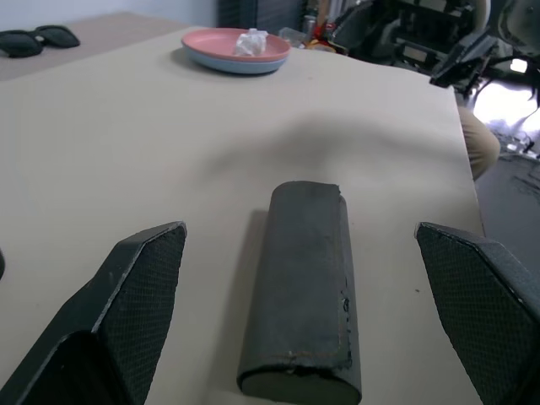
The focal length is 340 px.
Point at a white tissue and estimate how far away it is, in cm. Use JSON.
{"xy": [250, 44], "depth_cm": 55.4}
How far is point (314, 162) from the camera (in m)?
0.354
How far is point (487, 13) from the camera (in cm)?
22.1
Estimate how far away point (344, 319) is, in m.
0.170
